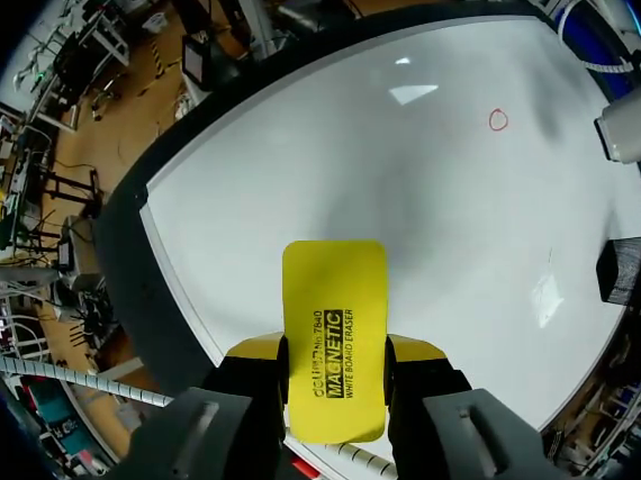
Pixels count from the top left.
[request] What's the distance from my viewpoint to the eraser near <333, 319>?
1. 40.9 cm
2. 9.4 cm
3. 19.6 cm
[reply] 2.
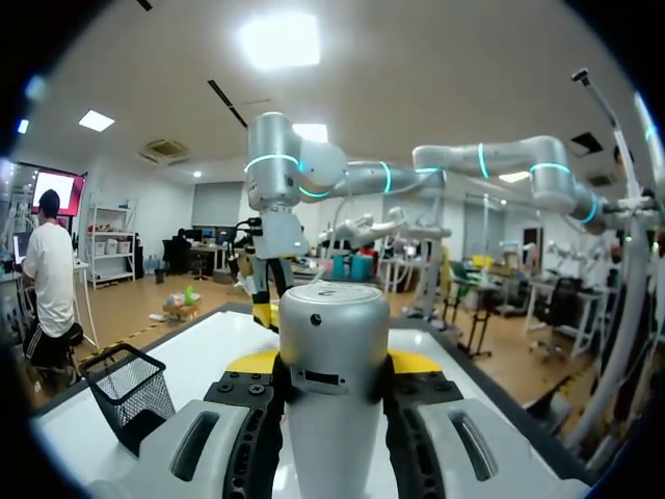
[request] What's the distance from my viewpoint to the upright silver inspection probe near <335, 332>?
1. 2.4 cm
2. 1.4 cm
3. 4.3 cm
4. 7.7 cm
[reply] 4.
